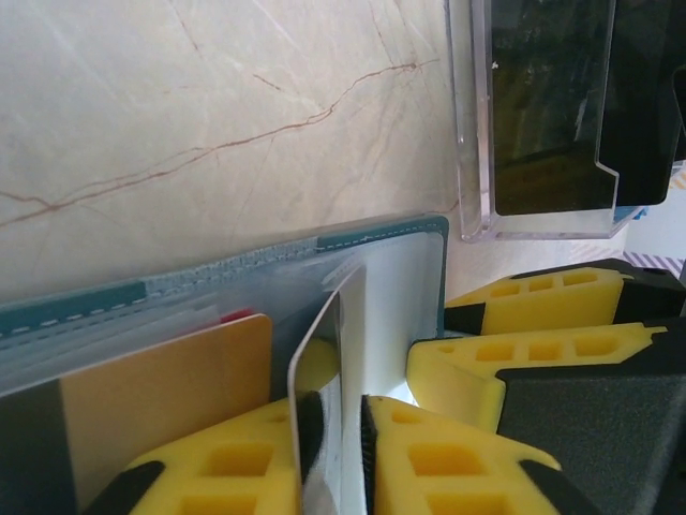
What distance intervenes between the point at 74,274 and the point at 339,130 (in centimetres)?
6.3

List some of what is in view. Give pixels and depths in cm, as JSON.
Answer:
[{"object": "pale credit card", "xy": [325, 354], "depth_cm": 9.1}]

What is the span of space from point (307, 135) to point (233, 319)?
43 millimetres

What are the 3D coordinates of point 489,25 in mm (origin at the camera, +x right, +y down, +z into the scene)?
(47, -72, 128)

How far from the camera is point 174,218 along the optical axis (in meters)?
0.073

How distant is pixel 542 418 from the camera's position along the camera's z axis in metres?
0.094

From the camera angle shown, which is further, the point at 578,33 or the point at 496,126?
the point at 496,126

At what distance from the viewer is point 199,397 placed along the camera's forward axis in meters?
0.074

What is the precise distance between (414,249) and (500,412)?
5.2 centimetres

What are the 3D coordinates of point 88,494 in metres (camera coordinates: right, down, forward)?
(-0.037, 0.035, 0.061)

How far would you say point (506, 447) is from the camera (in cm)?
6.6

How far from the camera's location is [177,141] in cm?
7.1

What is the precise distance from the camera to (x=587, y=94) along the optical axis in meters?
0.125

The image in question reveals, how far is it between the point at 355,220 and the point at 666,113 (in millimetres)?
104

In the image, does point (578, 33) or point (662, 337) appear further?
point (578, 33)

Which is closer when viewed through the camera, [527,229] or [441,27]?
[441,27]

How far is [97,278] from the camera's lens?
0.066 m

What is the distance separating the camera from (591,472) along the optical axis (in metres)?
0.093
